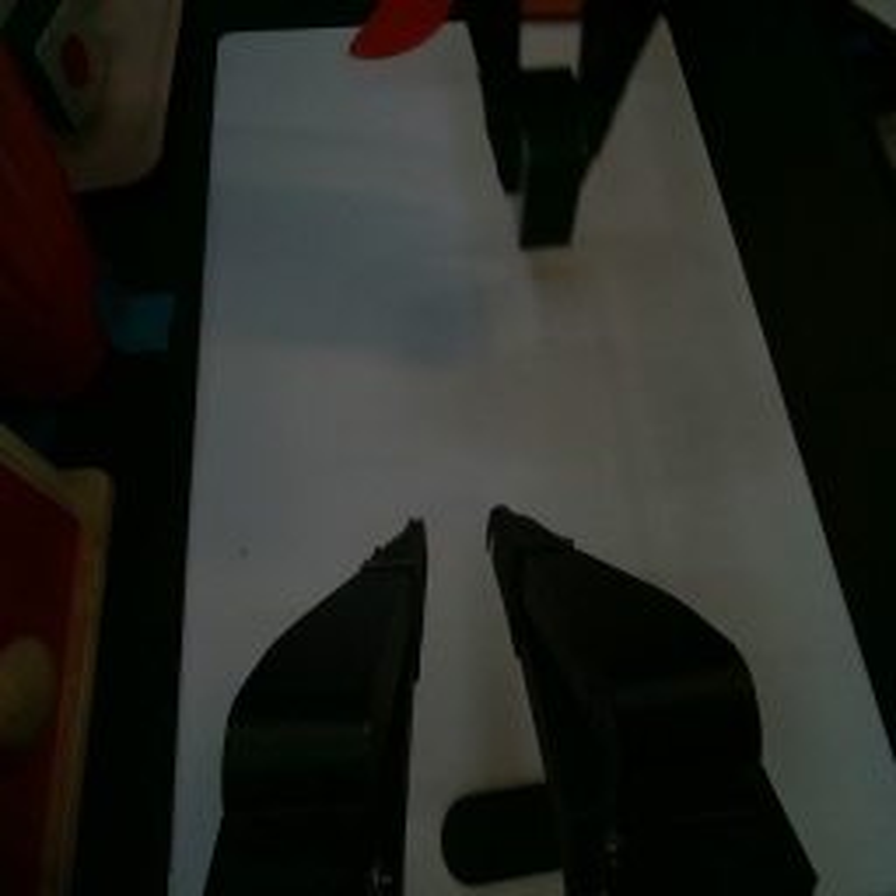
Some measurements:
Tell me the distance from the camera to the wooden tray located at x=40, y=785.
around 6.8 inches
